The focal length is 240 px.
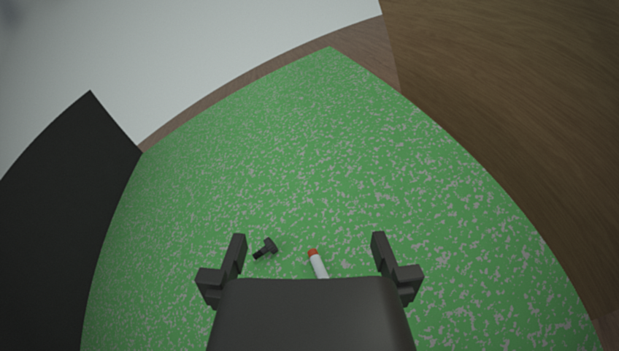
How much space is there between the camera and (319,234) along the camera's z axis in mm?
308

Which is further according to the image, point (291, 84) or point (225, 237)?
point (291, 84)

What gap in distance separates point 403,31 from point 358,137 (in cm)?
60.4

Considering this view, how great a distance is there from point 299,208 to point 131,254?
45.7 cm

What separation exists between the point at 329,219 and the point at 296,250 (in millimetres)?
60

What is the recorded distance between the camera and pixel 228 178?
47.8 centimetres

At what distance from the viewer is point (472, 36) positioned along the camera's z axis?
41.1 cm

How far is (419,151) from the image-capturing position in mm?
332

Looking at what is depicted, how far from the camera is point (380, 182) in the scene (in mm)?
324

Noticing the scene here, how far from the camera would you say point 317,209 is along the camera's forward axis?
1.106ft

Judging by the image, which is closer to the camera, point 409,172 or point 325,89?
point 409,172

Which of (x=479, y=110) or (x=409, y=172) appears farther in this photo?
(x=479, y=110)

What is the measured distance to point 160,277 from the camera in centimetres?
36.2

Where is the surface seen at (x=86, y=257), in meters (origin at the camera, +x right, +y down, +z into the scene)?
(-0.673, 0.245, 0.467)

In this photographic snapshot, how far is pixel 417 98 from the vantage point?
2.934ft

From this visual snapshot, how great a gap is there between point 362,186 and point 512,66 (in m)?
0.43

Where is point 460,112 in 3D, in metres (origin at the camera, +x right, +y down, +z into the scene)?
(0.479, -0.201, 0.638)
